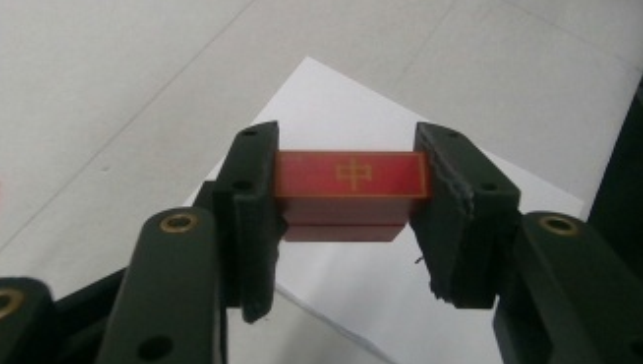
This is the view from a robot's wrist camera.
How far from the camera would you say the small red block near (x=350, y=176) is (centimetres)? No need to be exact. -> 10 cm
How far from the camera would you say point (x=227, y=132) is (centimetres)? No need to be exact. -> 20 cm
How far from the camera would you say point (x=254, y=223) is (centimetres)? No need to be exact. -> 8 cm
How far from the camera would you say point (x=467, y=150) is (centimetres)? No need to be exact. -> 10 cm
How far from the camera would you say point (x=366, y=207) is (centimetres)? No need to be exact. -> 10 cm
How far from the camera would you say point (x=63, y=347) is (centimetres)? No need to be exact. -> 6 cm
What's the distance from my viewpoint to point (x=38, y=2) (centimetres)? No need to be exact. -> 22 cm
